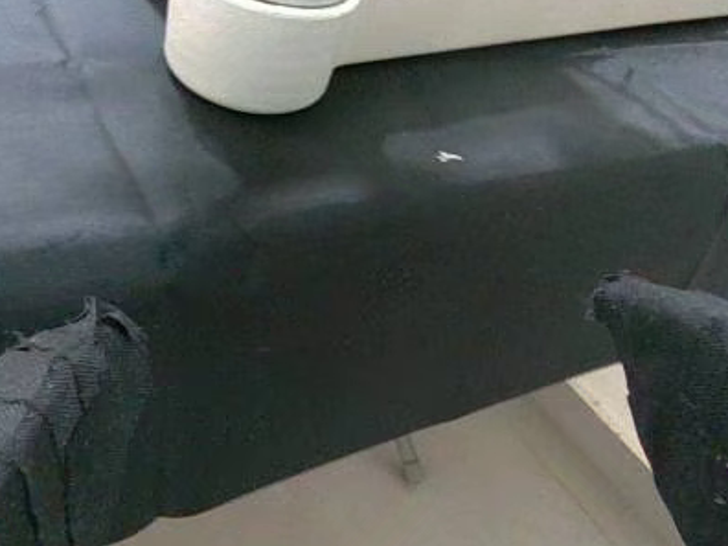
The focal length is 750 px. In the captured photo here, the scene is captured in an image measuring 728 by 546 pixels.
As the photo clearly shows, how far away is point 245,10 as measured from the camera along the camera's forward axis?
0.657 ft

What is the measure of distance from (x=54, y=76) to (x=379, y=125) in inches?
4.06

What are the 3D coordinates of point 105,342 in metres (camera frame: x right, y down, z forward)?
(-0.031, 0.008, 0.090)

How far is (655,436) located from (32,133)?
172 millimetres

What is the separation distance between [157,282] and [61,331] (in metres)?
0.10

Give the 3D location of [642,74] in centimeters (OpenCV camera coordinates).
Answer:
(12.6, -9.0, 34.1)

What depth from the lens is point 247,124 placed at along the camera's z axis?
227 millimetres

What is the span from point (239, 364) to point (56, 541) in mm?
144

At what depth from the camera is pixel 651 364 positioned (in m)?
0.10

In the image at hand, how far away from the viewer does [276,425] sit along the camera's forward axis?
24.8 cm

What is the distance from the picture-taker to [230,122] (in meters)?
0.23

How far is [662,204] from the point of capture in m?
0.31

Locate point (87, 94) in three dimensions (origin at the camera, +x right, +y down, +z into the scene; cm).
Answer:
(-8.1, -5.2, 21.4)

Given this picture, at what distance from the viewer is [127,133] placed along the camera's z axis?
0.21 m

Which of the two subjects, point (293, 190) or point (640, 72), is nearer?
point (293, 190)

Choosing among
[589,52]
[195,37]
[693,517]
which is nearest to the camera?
[693,517]

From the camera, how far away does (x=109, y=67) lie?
225 millimetres

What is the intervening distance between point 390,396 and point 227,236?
0.11 m

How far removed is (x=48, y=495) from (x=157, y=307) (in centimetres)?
11.7

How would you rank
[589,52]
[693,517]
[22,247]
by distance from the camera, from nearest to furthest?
[693,517] → [22,247] → [589,52]

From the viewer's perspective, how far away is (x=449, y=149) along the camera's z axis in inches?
9.96

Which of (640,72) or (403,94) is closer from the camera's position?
(403,94)

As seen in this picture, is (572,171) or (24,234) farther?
(572,171)
